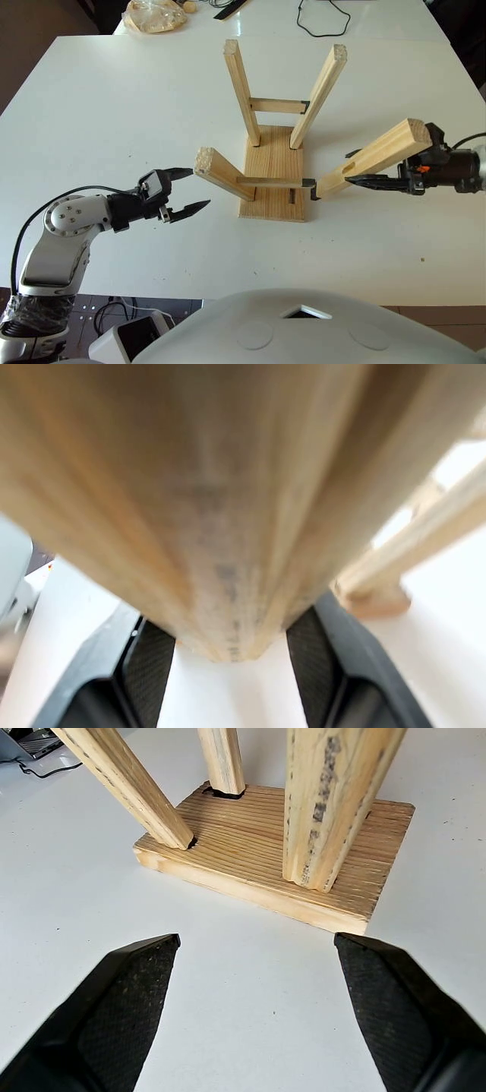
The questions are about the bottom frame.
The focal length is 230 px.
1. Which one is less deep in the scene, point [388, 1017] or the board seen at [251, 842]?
Point [388, 1017]
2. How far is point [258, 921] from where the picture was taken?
19.7 centimetres
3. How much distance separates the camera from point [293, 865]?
16.2 centimetres
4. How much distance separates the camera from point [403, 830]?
18.7 centimetres
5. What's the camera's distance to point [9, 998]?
19.7 centimetres
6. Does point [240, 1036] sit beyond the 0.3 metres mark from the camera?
Nope
